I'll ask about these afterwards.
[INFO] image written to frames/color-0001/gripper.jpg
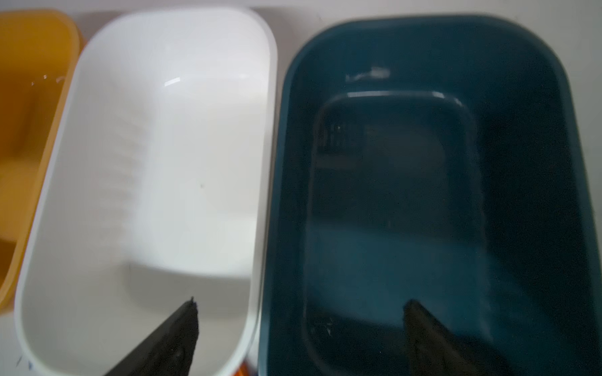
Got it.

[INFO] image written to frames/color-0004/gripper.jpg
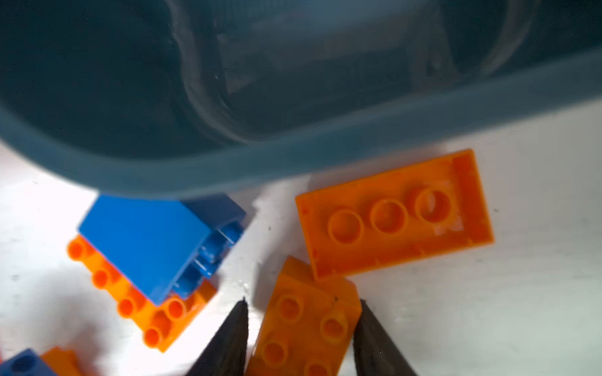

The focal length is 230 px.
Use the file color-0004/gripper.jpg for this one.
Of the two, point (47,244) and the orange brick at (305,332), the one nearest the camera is the orange brick at (305,332).
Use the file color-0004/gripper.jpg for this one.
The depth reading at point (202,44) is 4 inches.
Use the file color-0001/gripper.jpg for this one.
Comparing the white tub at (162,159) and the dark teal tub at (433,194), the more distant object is the white tub.
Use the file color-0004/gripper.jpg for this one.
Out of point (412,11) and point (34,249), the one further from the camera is point (34,249).
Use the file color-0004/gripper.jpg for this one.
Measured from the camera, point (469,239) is 3 inches away.
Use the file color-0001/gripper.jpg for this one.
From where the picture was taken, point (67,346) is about 6 inches away.
